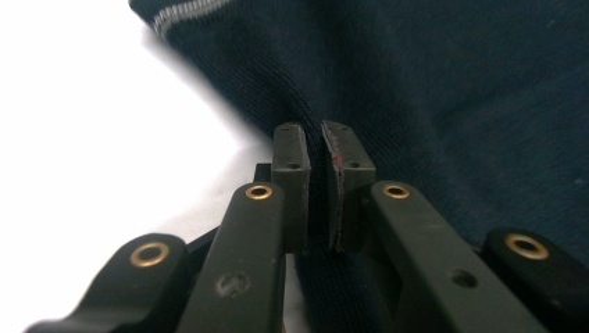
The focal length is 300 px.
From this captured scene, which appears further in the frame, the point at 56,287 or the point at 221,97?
the point at 221,97

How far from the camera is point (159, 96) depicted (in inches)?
5.39

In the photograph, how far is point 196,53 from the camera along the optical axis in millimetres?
131

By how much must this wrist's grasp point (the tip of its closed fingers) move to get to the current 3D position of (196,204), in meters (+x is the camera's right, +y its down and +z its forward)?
(-0.045, 0.020, 0.016)

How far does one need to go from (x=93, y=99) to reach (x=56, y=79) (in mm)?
19

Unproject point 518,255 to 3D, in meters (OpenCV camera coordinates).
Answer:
(0.046, 0.018, 0.061)

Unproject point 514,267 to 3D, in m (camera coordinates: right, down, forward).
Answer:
(0.043, 0.020, 0.059)

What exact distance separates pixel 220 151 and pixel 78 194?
0.06 m

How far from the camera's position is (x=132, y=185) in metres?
0.12

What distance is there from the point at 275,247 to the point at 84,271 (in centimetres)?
9.0

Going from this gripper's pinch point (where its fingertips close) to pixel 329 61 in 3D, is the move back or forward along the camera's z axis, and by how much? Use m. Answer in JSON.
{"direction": "forward", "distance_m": 0.037}

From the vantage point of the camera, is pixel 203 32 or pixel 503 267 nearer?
pixel 503 267

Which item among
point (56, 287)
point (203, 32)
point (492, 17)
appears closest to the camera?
point (56, 287)

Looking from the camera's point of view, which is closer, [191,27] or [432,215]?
[432,215]

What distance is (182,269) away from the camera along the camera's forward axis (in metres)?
0.06

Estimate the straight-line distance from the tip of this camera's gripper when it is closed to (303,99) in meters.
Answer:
0.03

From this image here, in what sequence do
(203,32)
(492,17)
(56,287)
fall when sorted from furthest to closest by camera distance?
1. (492,17)
2. (203,32)
3. (56,287)

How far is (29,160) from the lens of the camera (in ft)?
0.39

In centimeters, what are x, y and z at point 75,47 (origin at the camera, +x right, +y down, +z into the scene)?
(-10.1, -5.5, 13.8)

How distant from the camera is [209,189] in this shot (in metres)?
0.13

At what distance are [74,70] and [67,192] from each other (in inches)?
2.26

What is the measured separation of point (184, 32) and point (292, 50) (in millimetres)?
48

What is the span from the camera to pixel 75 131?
0.12m

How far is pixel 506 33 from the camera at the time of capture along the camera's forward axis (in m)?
0.18

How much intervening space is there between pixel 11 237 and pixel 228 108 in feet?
0.30

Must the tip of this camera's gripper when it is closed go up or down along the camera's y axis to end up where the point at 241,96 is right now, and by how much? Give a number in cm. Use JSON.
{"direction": "up", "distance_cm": 2.5}

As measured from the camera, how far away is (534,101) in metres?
0.17
